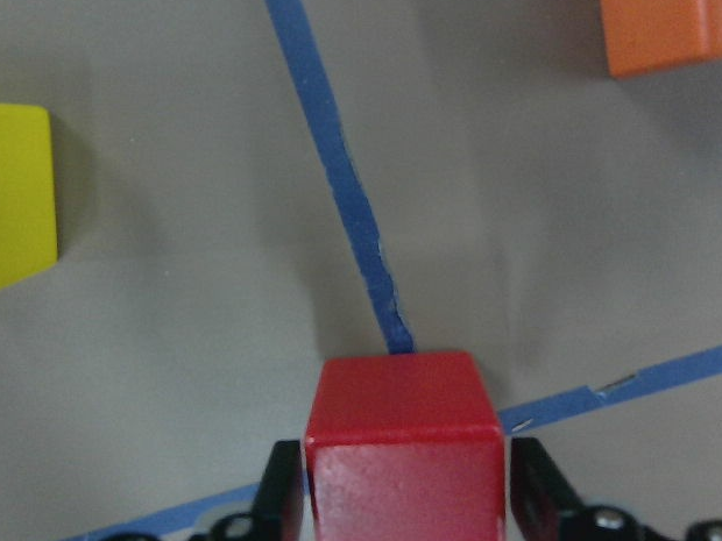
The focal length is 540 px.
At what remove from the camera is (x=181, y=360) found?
7.20 inches

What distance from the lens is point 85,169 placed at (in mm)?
168

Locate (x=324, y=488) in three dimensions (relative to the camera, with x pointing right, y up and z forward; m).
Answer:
(-0.009, -0.055, 0.137)

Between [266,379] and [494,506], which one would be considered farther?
[266,379]

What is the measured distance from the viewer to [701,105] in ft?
0.508

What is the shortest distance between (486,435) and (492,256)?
0.194 ft

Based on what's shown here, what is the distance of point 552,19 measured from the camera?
15.1 centimetres

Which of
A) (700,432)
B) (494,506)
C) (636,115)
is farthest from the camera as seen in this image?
(700,432)

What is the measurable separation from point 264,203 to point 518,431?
114 millimetres

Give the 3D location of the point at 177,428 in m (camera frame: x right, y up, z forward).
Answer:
(-0.064, -0.055, 0.189)

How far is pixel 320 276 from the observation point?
0.173 m

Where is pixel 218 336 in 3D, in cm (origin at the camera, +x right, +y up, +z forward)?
(-4.7, -2.2, 18.0)

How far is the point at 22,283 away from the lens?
178 mm

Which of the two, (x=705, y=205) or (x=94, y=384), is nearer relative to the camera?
(x=705, y=205)

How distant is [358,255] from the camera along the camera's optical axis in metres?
0.171

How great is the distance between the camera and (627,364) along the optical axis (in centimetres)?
17.6

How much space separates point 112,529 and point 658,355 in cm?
20.3

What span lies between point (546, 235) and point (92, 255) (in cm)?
14.5

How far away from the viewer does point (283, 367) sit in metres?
0.182

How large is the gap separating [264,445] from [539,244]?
11.5 cm

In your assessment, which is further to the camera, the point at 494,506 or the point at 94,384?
the point at 94,384

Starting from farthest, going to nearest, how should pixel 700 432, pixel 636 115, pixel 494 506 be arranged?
pixel 700 432 → pixel 636 115 → pixel 494 506

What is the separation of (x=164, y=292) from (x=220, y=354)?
27 millimetres
